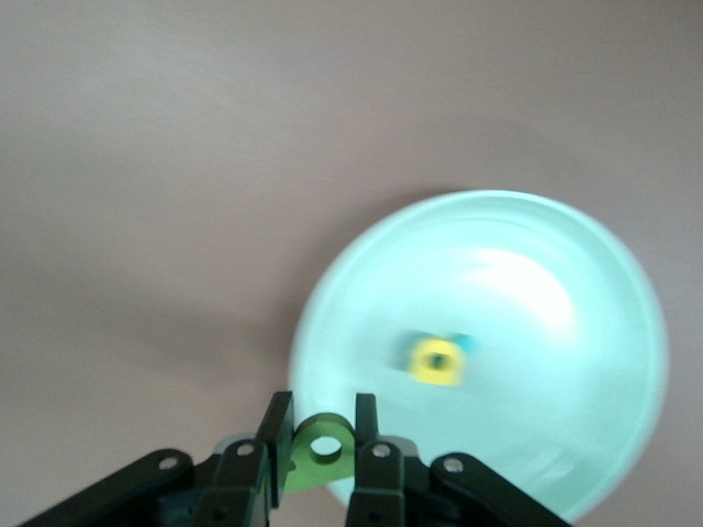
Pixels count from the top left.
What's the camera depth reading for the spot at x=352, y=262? about 8.5 inches
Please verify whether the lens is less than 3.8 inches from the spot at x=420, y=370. nope
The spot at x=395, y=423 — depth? about 9.6 inches
